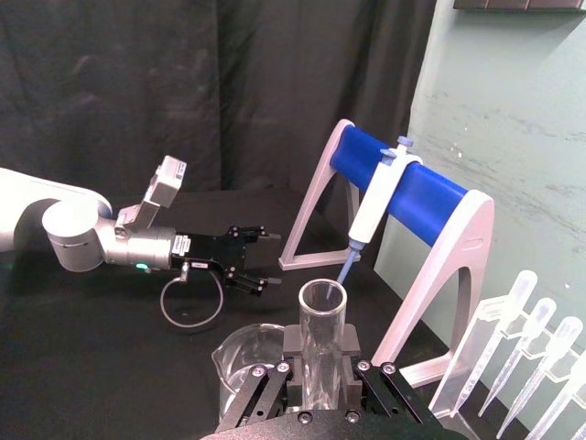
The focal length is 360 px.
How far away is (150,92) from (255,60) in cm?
24.0

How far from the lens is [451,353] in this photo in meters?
0.492

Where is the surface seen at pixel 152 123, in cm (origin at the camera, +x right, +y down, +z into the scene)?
(-30.4, -21.2, 78.1)

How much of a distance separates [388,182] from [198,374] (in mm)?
332

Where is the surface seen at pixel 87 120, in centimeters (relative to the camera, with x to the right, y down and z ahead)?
(-42.2, -20.6, 73.7)

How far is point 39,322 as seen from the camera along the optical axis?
48.8 centimetres

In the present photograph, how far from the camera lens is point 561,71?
61.5cm

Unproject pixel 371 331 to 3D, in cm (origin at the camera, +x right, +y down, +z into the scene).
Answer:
(12.2, 17.2, 55.8)

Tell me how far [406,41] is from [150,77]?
1.901 feet

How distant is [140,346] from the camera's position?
0.474m

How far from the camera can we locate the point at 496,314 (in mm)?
339

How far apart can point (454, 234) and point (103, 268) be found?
0.540m

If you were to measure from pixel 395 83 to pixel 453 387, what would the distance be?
71.3 cm

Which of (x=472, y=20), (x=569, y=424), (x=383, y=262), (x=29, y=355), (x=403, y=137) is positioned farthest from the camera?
(x=383, y=262)

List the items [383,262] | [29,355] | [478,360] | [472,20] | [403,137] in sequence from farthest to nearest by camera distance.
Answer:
[383,262] → [472,20] → [29,355] → [403,137] → [478,360]

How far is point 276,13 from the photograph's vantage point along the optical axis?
76.6 cm

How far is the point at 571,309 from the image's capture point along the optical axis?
2.129 feet

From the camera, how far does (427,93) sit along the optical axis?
0.896 metres

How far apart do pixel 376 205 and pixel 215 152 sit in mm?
537

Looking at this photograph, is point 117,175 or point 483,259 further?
point 117,175

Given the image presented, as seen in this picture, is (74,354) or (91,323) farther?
(91,323)

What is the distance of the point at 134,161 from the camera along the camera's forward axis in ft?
2.667

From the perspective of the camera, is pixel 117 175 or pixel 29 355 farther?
pixel 117 175
